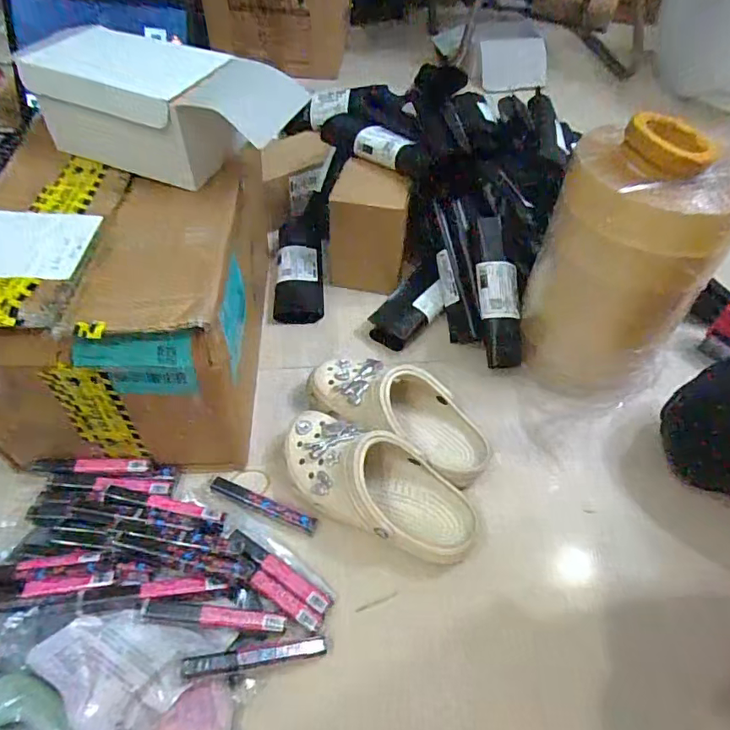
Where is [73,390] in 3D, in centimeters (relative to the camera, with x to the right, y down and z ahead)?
(-26.3, 2.3, 46.3)

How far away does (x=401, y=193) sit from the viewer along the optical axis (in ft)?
2.317

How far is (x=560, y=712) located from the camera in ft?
1.529

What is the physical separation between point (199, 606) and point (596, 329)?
50.8 centimetres

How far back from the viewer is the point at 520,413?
65.2 cm

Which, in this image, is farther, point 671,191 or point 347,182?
point 347,182

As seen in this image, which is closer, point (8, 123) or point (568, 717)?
point (568, 717)

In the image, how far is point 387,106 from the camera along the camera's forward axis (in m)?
0.790

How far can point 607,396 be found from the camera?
65.5cm

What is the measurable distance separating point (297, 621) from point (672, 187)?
0.535 m

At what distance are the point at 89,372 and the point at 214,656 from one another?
265 millimetres

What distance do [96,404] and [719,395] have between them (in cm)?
67.6

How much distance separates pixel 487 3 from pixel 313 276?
129.6cm

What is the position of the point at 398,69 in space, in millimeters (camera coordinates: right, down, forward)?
(106, -939, 1627)

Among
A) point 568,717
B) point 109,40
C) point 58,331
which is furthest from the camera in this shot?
point 109,40

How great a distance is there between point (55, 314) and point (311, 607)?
340 millimetres

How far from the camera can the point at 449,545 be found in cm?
50.8

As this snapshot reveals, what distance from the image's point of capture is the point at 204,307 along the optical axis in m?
0.417

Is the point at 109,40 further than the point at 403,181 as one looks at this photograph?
No

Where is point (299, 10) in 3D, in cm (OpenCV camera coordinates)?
(-17.5, -94.8, 136.7)

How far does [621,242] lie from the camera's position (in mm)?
521

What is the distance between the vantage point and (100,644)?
42.6cm

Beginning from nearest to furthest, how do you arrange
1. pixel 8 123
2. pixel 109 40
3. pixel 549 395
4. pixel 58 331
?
1. pixel 58 331
2. pixel 109 40
3. pixel 549 395
4. pixel 8 123
